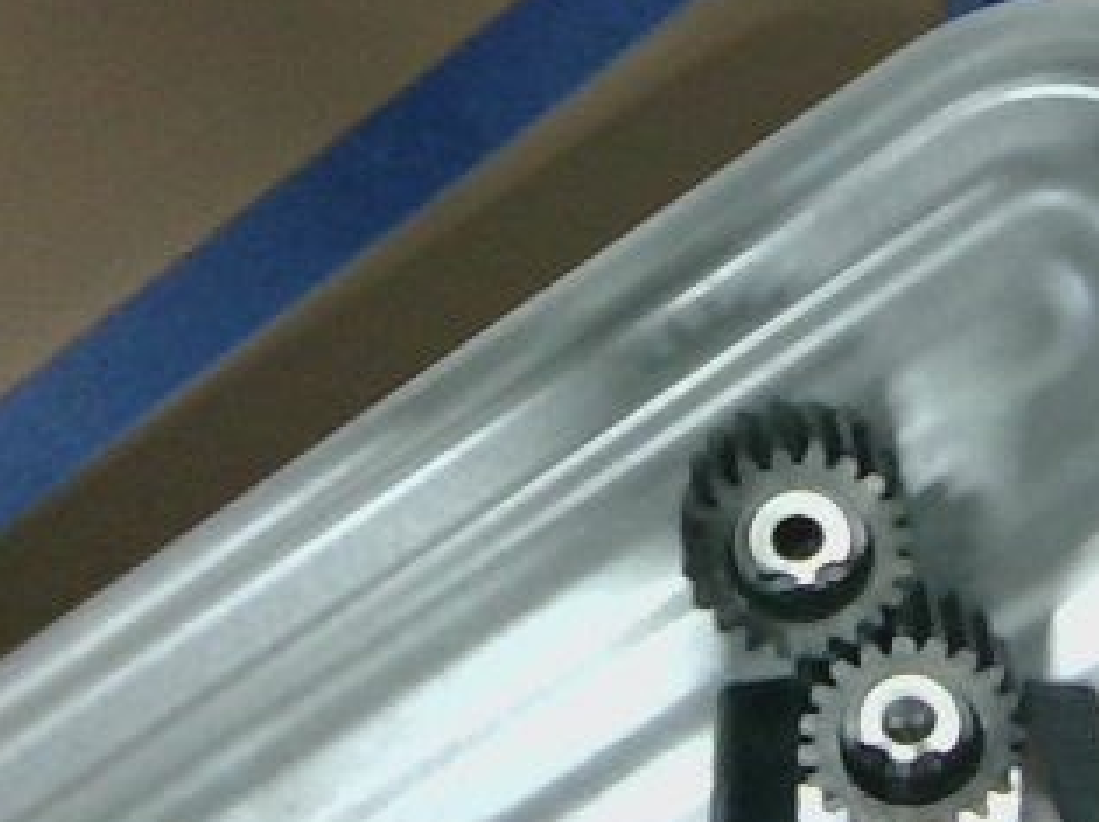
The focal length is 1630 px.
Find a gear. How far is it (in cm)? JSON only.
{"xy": [792, 515], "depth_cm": 14.8}
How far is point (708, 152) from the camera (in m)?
0.153
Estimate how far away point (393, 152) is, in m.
0.153
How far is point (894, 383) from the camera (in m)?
0.155
